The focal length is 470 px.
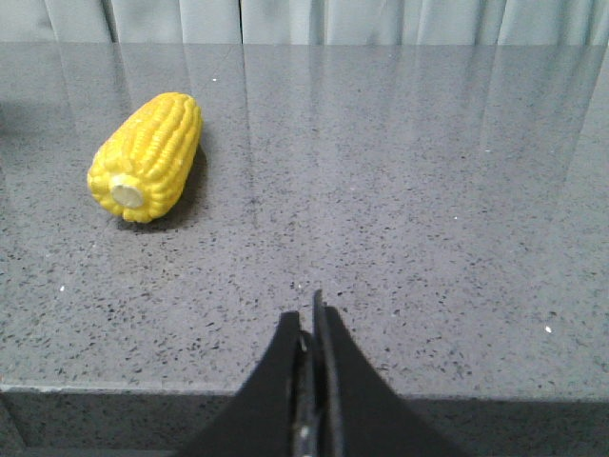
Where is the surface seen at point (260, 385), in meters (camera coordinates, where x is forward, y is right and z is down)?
(0.080, -0.007, 0.029)

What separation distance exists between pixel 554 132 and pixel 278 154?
9.55 inches

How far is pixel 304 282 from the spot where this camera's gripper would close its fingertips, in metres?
0.119

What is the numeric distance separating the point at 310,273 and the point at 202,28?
59.0cm

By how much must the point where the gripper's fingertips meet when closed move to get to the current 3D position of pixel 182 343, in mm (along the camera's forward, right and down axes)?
(84, -54, 21)

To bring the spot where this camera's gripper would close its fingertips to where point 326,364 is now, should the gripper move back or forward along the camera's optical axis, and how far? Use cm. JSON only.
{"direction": "back", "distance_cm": 2.9}

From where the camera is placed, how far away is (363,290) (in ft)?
0.753

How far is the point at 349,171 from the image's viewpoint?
1.128 ft

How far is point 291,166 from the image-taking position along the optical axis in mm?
352

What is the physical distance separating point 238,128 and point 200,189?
0.119 metres

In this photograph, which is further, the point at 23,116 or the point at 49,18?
the point at 49,18

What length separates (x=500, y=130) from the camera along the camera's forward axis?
415mm

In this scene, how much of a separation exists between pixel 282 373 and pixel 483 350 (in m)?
0.142

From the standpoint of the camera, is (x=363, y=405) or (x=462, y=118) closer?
(x=363, y=405)

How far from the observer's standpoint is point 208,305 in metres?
0.221

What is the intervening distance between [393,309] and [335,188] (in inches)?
4.78

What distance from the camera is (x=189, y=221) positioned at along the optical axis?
11.19 inches

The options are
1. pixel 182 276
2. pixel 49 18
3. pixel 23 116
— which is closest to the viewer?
pixel 182 276

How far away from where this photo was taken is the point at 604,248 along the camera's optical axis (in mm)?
261

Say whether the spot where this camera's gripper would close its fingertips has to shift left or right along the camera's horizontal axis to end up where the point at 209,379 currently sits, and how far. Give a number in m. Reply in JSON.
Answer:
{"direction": "left", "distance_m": 0.039}

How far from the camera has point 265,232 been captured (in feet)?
0.896

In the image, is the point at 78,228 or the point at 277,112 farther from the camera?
the point at 277,112

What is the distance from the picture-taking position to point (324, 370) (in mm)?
86

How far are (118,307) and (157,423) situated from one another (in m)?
0.058

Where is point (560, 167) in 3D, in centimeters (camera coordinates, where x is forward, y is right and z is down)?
(35.0, 19.2, -3.7)

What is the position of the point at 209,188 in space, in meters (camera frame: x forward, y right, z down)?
(0.320, -0.063, -0.019)

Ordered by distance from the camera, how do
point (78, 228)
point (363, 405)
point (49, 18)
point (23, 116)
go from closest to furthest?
point (363, 405), point (78, 228), point (23, 116), point (49, 18)
